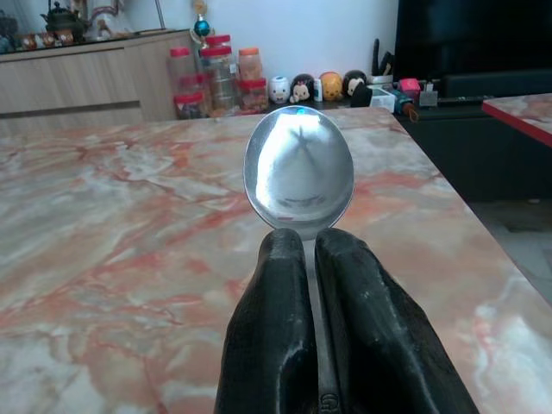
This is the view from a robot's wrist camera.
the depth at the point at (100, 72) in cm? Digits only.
100.9
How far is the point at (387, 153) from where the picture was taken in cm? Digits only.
50.4
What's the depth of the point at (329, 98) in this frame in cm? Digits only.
141.0
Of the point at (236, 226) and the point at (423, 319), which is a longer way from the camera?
point at (236, 226)
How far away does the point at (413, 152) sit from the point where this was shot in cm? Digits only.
50.2
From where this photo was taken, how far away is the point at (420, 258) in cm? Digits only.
29.5
